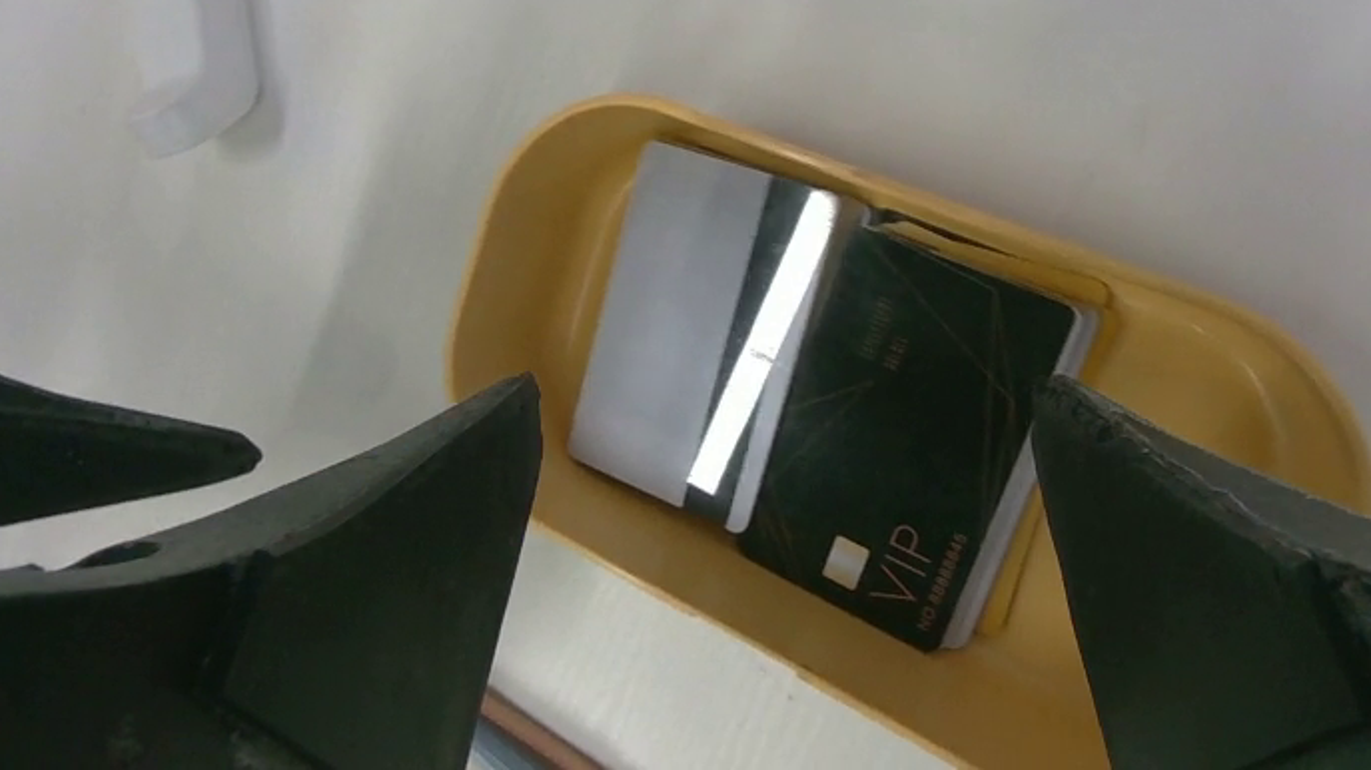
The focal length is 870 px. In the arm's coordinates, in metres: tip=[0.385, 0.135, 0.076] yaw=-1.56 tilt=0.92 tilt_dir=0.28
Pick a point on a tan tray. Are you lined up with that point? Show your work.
Tan tray: pixel (1198, 366)
Where the gripper would land, going straight down: (861, 364)
Gap right in the image ≈ 0.071 m
Gap up in the image ≈ 0.001 m
Image right, in the arm's axes = (cos(yaw), sin(yaw)) = (cos(-1.56), sin(-1.56)) = (0.011, -1.000)
Image up, in the arm's axes = (-sin(yaw), cos(yaw)) = (1.000, 0.011)
Move = gap right × image right + gap up × image up = 0.071 × (0.011, -1.000) + 0.001 × (1.000, 0.011) = (0.002, -0.071) m
New position = tip + move = (0.385, 0.135) + (0.002, -0.071) = (0.387, 0.064) m
Length of the move = √(0.002² + (-0.071)²) = 0.071 m
Lined up (within 0.02 m)? 0.071 ≥ 0.02, so no
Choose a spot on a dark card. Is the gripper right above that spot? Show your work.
Dark card: pixel (934, 342)
Where the gripper would land, going straight down: (861, 364)
Gap right in the image ≈ 0.017 m
Gap up in the image ≈ 0.006 m
Image right, in the arm's axes = (cos(yaw), sin(yaw)) = (cos(-1.56), sin(-1.56)) = (0.011, -1.000)
Image up, in the arm's axes = (-sin(yaw), cos(yaw)) = (1.000, 0.011)
Move = gap right × image right + gap up × image up = 0.017 × (0.011, -1.000) + 0.006 × (1.000, 0.011) = (0.006, -0.017) m
New position = tip + move = (0.385, 0.135) + (0.006, -0.017) = (0.391, 0.118) m
Length of the move = √(0.006² + (-0.017)²) = 0.018 m
Lined up (within 0.02 m)? 0.018 < 0.02, so yes
